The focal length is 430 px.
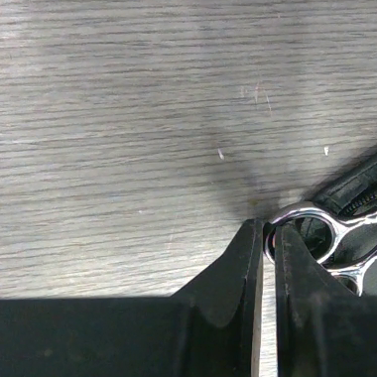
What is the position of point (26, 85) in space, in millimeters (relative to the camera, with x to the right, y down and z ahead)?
(-41, -27, 121)

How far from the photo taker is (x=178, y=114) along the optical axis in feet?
0.42

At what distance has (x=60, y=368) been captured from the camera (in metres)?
0.03

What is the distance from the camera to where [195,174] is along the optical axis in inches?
5.46

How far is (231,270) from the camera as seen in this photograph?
9.8 centimetres

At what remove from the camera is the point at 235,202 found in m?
0.15

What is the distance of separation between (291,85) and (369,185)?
0.05 meters

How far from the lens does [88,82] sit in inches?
4.76

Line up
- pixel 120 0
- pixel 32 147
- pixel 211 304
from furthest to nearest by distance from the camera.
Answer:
pixel 32 147, pixel 120 0, pixel 211 304

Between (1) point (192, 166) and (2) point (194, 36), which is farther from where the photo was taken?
(1) point (192, 166)

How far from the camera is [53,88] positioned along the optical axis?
122 mm

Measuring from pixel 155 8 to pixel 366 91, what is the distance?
66mm

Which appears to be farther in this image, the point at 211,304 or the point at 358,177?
the point at 358,177

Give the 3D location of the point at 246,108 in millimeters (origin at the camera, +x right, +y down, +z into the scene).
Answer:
(17, -24, 126)

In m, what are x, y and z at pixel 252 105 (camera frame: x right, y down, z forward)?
(0.019, -0.025, 0.126)

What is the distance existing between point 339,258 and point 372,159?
4.2cm

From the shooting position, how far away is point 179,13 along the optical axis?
111 mm

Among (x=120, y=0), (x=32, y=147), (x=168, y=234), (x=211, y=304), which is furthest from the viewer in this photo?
(x=168, y=234)

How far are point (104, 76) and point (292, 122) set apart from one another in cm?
5.5

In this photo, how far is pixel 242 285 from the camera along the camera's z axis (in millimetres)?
90

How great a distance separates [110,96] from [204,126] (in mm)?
27

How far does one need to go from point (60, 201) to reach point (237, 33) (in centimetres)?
7.4

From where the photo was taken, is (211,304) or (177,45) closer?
(211,304)
